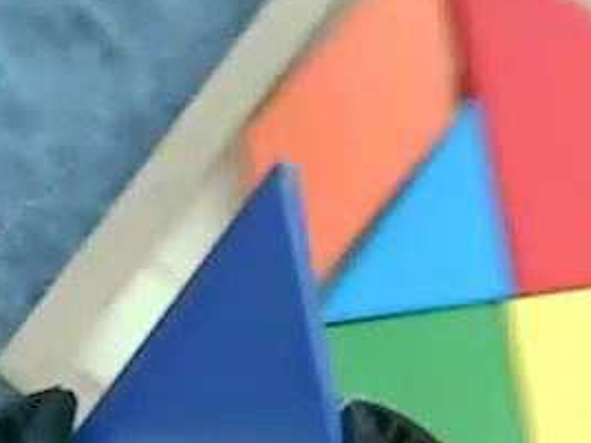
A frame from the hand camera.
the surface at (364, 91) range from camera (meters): 0.17
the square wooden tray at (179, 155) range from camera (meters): 0.17
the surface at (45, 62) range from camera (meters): 0.18
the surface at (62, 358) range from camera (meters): 0.16
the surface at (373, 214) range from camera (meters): 0.17
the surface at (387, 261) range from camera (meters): 0.17
